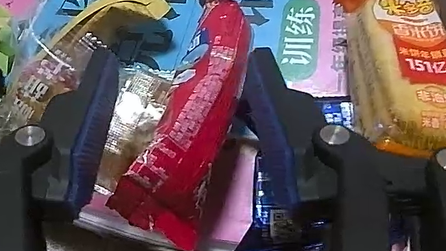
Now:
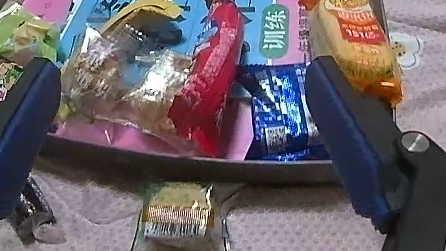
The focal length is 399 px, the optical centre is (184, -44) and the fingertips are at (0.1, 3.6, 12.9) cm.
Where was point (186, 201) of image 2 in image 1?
out of view
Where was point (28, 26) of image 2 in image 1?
out of view
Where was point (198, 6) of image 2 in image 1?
[195, 0]
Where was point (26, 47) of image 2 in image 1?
out of view
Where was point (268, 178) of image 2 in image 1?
out of view
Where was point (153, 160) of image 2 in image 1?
[111, 234]
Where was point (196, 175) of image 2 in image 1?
out of view
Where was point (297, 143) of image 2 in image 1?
[317, 235]
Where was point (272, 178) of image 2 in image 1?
out of view
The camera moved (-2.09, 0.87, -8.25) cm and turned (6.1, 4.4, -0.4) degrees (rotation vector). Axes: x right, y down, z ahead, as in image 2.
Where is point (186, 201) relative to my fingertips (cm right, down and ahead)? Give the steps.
Same point in image 1: out of view, so can't triangulate
Estimated depth ≈ 17.0 cm
Right of the camera ≈ 0.1 cm
Down from the camera ≈ 12.1 cm
From the fingertips = (right, down, depth) - fingertips = (0.1, 12.1, 17.0) - (0.1, 3.6, 12.9) = (0.0, 8.5, 4.1) cm
Between the fingers? no
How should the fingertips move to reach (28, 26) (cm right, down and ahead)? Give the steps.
Same point in image 1: out of view, so can't triangulate
Estimated depth ≈ 28.2 cm
Right of the camera ≈ -11.8 cm
Down from the camera ≈ 5.3 cm
From the fingertips = (right, down, depth) - fingertips = (-11.8, 5.3, 28.2) - (0.1, 3.6, 12.9) = (-11.9, 1.7, 15.3) cm
Between the fingers? no
